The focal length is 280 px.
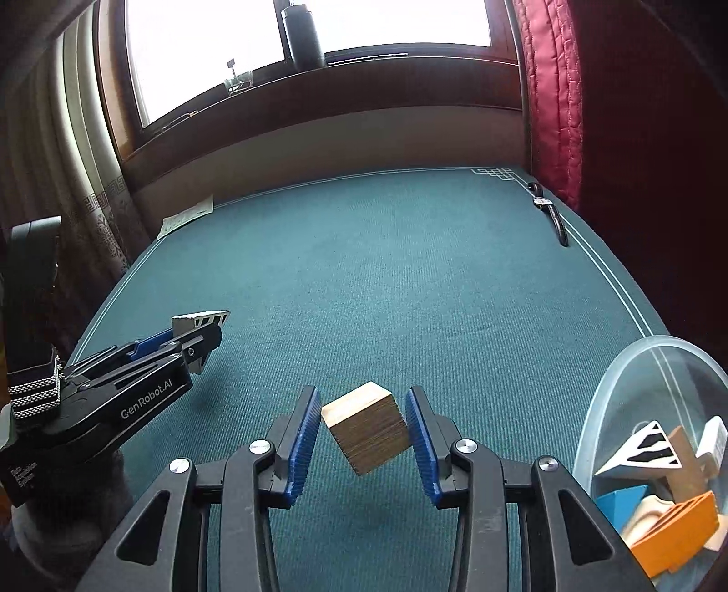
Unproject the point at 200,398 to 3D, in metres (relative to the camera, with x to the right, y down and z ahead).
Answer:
(-0.131, 0.061, 0.188)

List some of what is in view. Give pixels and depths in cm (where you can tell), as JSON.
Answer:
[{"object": "orange block", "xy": [678, 533]}, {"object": "tan wooden cube", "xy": [366, 428], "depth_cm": 10.5}, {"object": "clear plastic bowl", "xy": [610, 410]}, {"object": "blue block", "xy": [621, 501]}, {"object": "green felt-covered table", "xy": [387, 273], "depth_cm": 25.6}]

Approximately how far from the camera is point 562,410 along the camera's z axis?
0.139 metres

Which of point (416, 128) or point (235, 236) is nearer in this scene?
point (235, 236)

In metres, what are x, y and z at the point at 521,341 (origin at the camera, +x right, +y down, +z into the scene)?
(0.113, 0.015, 0.181)

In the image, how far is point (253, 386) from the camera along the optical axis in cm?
19.0

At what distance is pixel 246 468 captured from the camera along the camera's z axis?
6.6cm

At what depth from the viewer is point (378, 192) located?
0.394m

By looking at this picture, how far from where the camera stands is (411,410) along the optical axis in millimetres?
108

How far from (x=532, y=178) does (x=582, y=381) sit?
0.413m

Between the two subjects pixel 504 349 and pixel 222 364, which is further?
pixel 222 364

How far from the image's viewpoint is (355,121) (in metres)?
0.448

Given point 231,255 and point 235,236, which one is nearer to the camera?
point 231,255

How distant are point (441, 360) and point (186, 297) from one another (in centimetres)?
29.0

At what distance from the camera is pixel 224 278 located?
0.980 feet

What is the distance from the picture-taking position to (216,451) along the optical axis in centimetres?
15.6

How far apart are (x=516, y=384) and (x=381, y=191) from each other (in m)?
0.342

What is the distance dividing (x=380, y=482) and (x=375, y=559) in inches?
1.79
